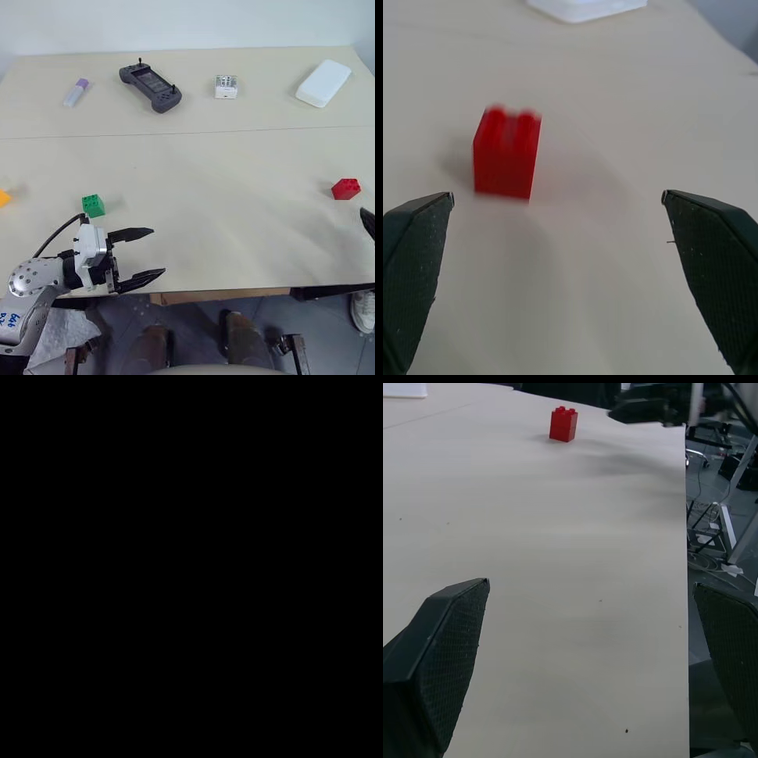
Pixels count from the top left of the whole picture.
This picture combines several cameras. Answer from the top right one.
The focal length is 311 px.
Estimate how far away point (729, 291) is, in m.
0.069
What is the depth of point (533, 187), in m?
0.181
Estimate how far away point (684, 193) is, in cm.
9.4
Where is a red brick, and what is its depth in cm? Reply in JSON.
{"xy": [506, 153], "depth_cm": 14.8}
